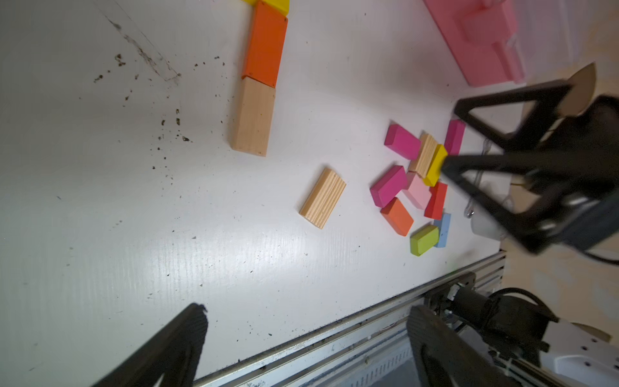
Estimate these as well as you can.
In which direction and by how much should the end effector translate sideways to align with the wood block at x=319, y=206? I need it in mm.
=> right by 13 mm
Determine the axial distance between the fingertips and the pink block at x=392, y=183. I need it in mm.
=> about 209 mm
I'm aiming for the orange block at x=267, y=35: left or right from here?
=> left
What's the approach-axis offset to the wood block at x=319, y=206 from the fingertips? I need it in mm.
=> about 149 mm
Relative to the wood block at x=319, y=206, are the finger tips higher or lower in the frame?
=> lower
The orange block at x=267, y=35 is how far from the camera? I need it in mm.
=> about 189 mm
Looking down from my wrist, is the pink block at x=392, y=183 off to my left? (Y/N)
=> N
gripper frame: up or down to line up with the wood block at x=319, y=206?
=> down
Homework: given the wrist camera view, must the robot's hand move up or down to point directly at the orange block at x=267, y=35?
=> up
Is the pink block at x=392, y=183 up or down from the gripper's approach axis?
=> down
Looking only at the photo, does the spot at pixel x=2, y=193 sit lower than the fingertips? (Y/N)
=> N
